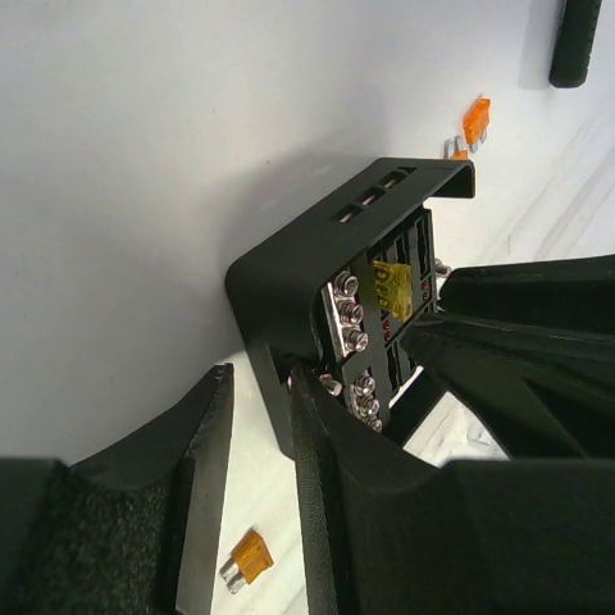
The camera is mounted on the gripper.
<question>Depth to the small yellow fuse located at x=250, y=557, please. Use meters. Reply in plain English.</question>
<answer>The small yellow fuse located at x=250, y=557 has a depth from the camera of 0.182 meters.</answer>
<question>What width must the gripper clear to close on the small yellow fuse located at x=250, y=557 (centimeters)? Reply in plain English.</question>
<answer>The estimated width of the small yellow fuse located at x=250, y=557 is 1.8 centimeters.</answer>
